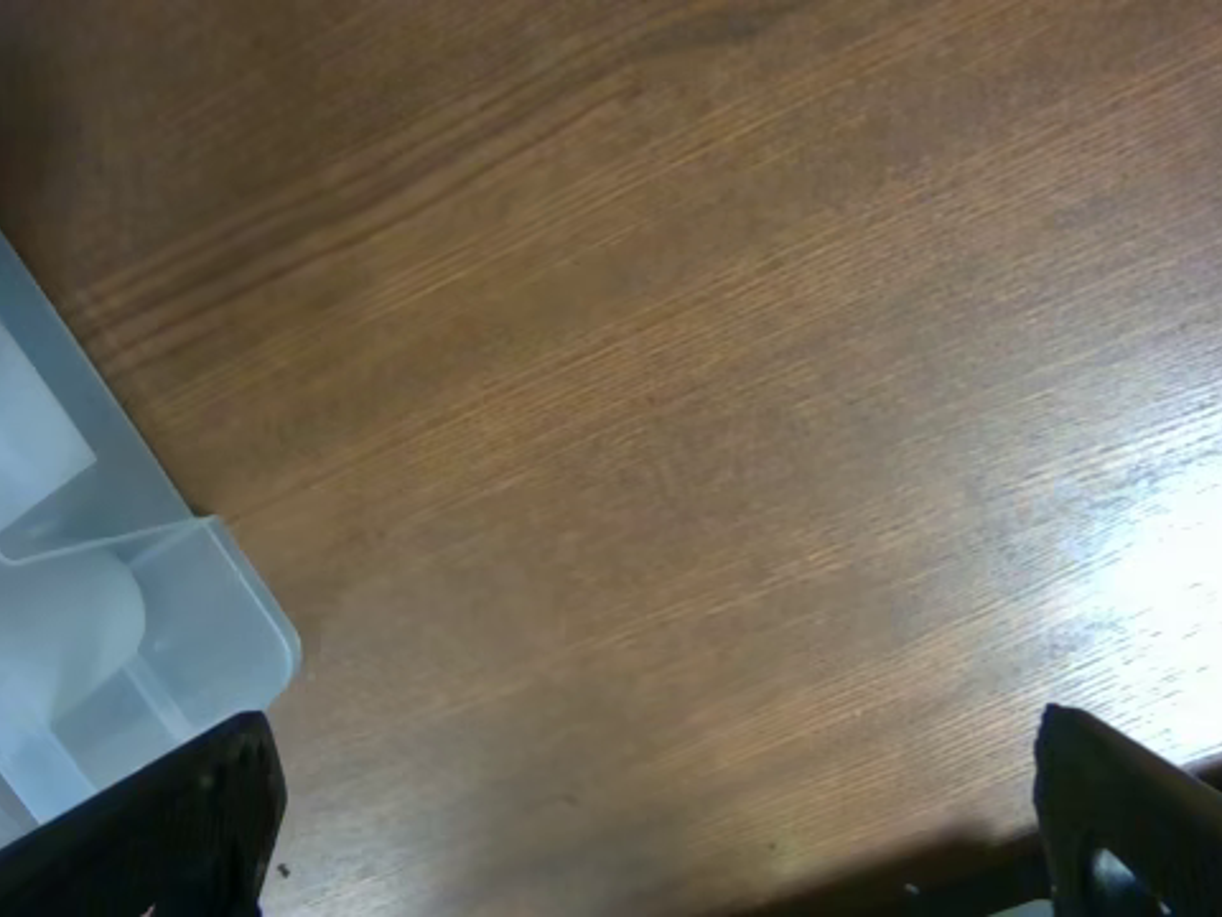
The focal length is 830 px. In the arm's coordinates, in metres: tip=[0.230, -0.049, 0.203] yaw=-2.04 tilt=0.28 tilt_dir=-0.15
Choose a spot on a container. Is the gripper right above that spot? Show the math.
Container: pixel (62, 627)
Where the gripper would land: (694, 459)
Offset right in the image ≈ -0.211 m
Offset up in the image ≈ -0.053 m
Image right, in the arm's axes = (cos(yaw), sin(yaw)) = (cos(-2.04), sin(-2.04)) = (-0.452, -0.892)
Image up, in the arm's axes = (-sin(yaw), cos(yaw)) = (0.892, -0.452)
Move = offset right * image right + offset up * image up = -0.211 * (-0.452, -0.892) + (-0.053) * (0.892, -0.452) = (0.048, 0.212) m
Target = tip + move = (0.230, -0.049) + (0.048, 0.212) = (0.278, 0.163) m
Distance to move = sqrt(0.048^2 + 0.212^2) = 0.217 m
Lined up (within 0.02 m)? 0.217 >= 0.02, so no
